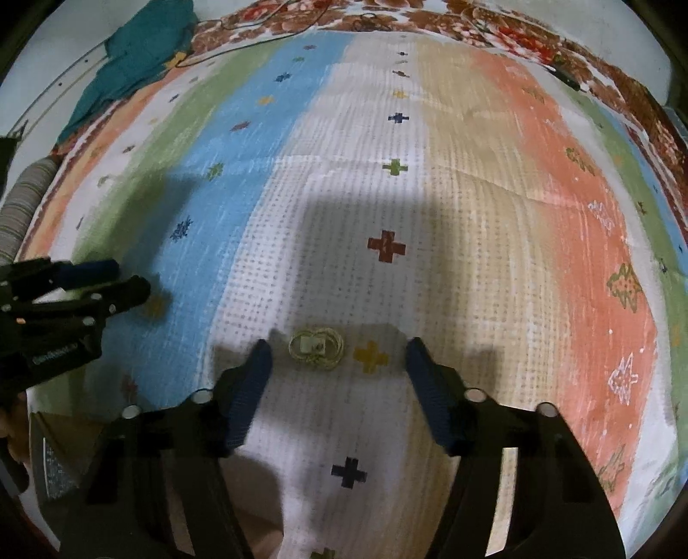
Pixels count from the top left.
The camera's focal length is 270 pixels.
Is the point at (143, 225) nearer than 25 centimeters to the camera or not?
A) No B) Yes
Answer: B) Yes
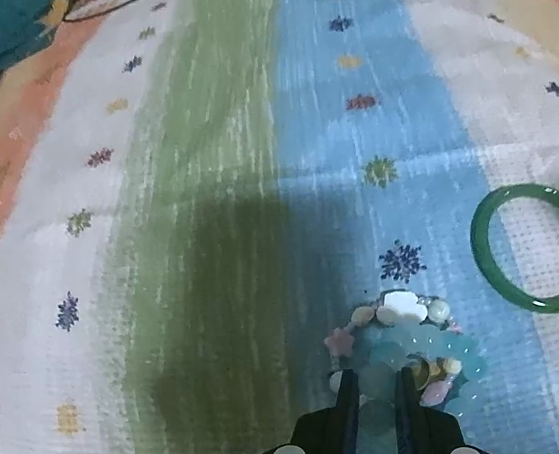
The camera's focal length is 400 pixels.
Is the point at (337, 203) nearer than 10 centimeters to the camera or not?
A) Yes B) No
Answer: B) No
